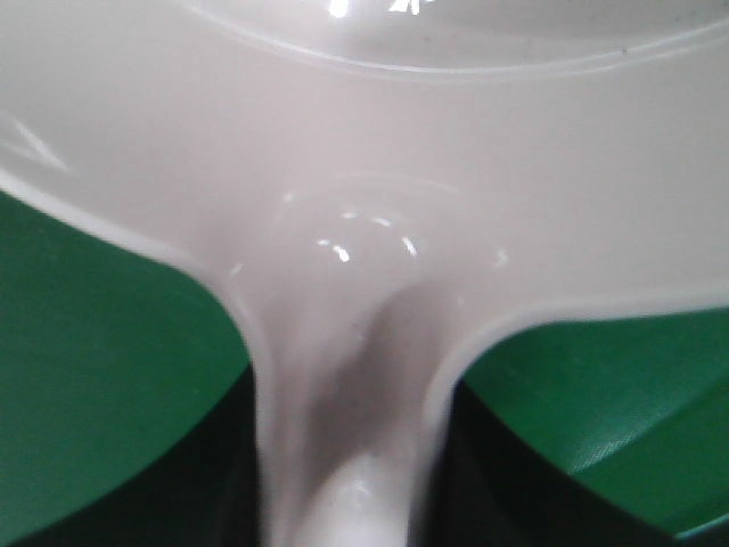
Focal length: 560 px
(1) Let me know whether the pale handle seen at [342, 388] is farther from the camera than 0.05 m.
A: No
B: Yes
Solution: B
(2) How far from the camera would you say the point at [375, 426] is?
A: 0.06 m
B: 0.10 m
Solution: B
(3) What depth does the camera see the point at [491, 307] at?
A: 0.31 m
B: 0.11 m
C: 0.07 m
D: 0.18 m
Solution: B
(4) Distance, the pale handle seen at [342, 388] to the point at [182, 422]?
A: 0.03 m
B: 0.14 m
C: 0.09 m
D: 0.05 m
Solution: B
